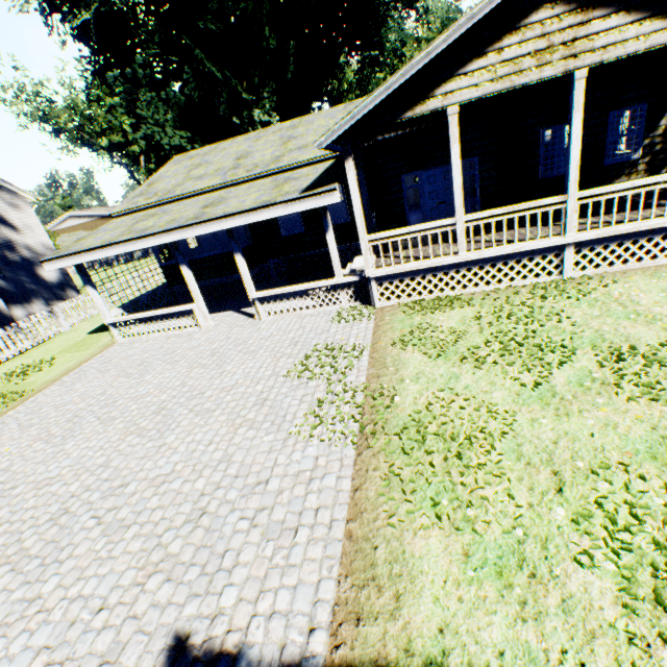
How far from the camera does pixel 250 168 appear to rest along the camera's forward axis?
12938mm

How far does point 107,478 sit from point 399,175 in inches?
462

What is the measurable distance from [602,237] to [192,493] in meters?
10.4

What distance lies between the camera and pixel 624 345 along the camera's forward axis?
5.75 m

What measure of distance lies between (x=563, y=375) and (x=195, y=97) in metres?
37.2

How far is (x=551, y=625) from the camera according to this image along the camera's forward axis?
2.76 meters

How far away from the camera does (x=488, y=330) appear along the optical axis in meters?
7.24

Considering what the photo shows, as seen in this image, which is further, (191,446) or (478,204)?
(478,204)

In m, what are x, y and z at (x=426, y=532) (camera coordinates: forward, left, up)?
(3.67, -1.03, -2.19)

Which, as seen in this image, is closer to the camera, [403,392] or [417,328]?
[403,392]

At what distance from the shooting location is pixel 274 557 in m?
3.81

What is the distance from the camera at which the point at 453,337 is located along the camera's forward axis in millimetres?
7281

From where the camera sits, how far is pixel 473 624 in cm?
288

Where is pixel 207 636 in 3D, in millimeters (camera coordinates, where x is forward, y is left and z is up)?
(3254, 1225, -2954)

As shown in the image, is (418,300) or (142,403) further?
(418,300)

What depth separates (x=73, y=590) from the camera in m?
4.01

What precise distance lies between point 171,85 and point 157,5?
392 inches

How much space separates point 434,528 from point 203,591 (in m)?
2.62

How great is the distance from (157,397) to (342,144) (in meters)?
7.56

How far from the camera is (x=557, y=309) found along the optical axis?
24.3ft

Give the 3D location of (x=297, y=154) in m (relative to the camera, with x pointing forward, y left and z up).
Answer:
(12.48, 1.35, 6.69)

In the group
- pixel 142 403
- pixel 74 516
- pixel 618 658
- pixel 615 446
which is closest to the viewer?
pixel 618 658

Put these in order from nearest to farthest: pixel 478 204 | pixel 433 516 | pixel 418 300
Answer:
pixel 433 516 → pixel 418 300 → pixel 478 204
